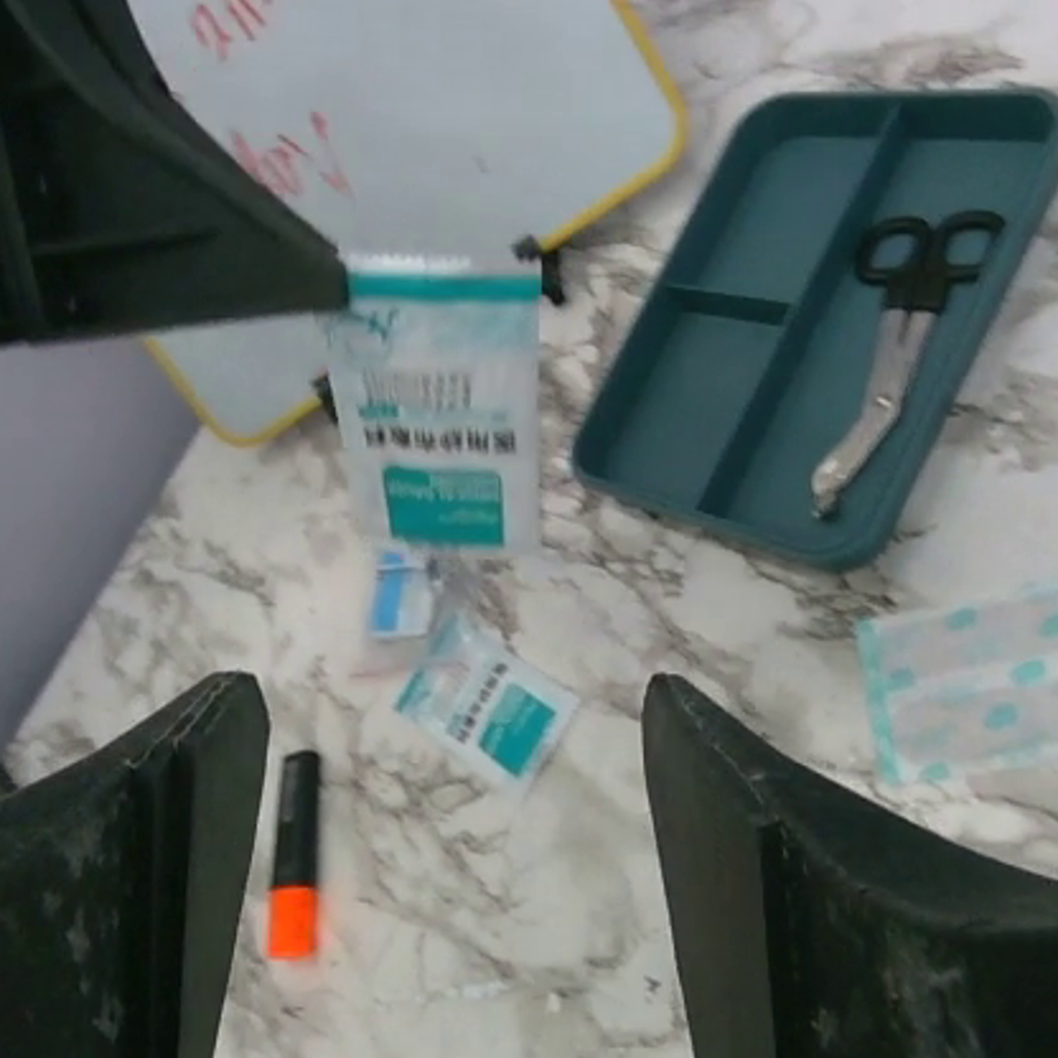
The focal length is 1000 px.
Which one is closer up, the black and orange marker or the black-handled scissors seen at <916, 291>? The black-handled scissors
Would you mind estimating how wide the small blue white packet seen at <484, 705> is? About 5.7cm
